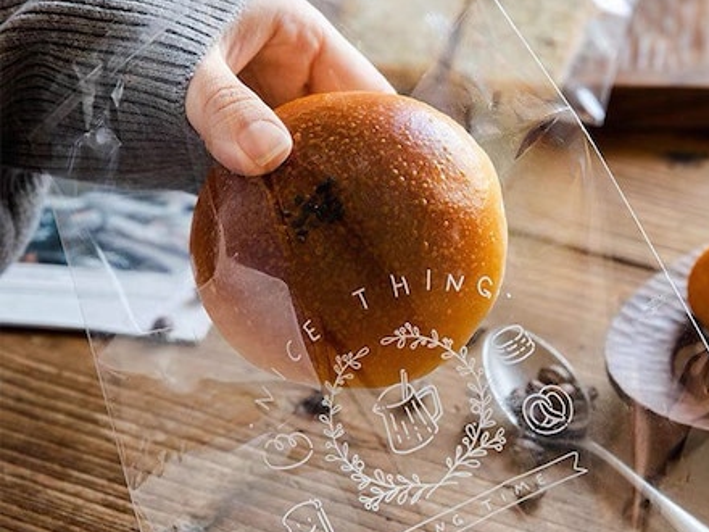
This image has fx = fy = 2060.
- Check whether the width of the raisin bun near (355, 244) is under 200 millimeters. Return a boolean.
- true
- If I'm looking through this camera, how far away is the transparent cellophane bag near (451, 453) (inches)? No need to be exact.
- roughly 25 inches
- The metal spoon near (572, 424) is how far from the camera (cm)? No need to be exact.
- roughly 64 centimeters
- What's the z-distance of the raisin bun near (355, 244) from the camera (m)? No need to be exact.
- roughly 0.59 meters
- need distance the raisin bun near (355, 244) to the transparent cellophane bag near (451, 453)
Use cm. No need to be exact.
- roughly 8 centimeters
